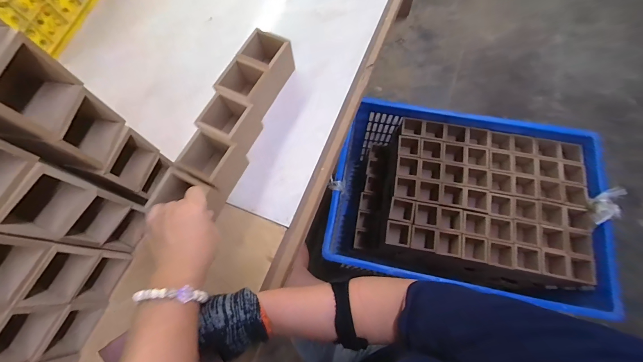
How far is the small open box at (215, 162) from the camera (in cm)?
39.8
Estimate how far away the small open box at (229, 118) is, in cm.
41.8
